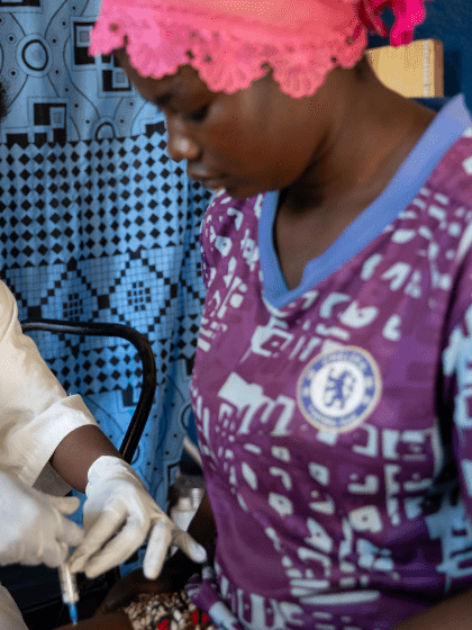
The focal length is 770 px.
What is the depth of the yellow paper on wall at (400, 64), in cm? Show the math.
Edges: (367, 55), (443, 55)
Physical size ≈ 18.9 cm
Size in the image = 443 − 367 = 76 px
Distance = focal length × physical size ÷ size in the image = 770 × 18.9 ÷ 76 = 191.5 cm
